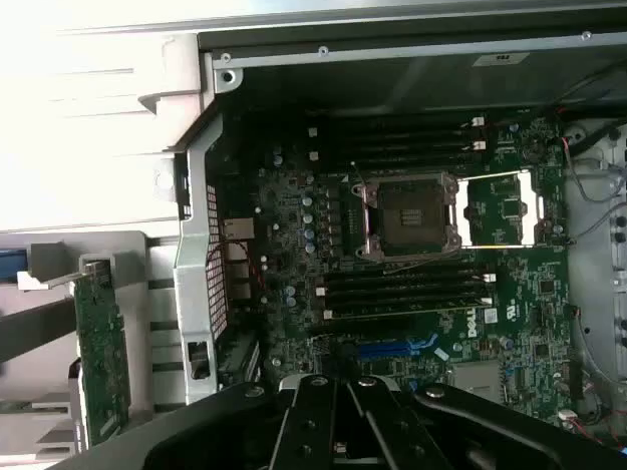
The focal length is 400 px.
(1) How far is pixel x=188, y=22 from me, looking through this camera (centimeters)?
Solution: 36.6 centimeters
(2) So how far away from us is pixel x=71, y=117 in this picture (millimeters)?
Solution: 366 millimeters
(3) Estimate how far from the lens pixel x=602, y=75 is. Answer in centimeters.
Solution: 27.3 centimeters
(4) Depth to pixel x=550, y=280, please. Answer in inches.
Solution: 14.1 inches
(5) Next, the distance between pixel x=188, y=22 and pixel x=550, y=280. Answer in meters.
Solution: 0.411 meters
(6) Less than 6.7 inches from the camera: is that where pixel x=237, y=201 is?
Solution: no
